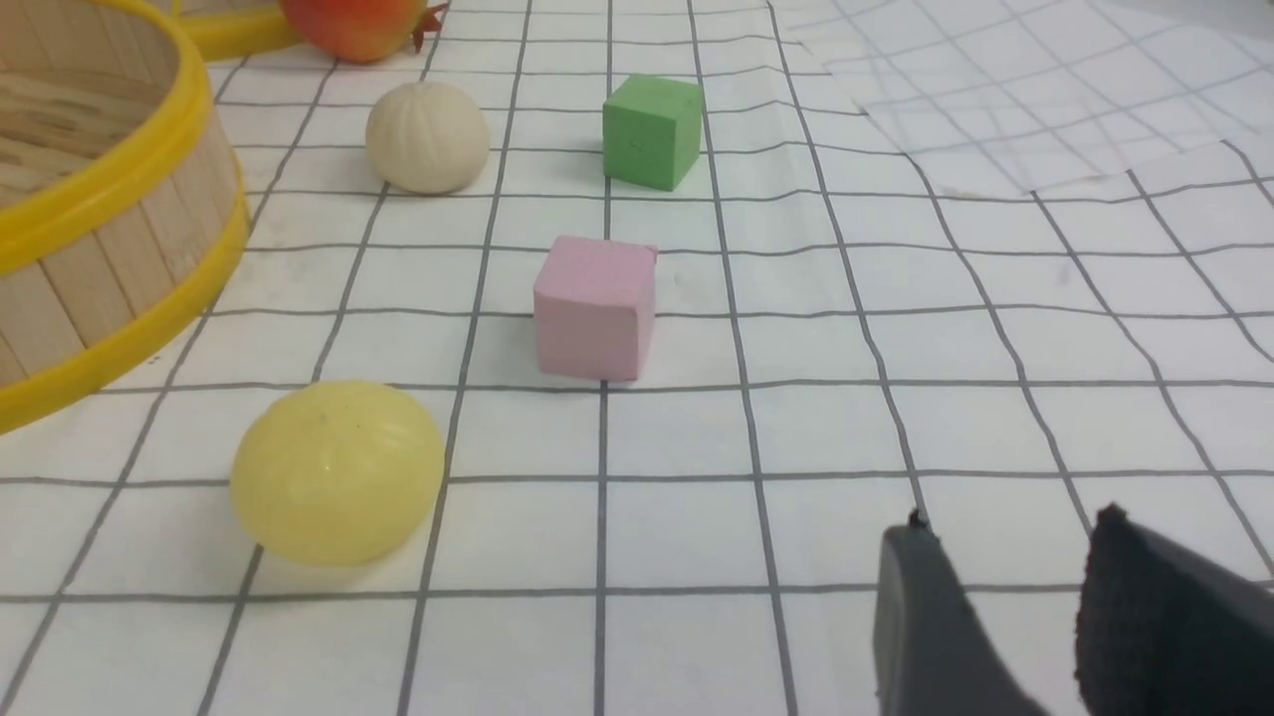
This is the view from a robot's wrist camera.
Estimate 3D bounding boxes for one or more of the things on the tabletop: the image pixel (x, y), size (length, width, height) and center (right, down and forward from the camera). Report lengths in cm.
yellow round object: [344, 472], [5.3, 4.1, 3.9], [-8.0, 3.5, 25.0] cm

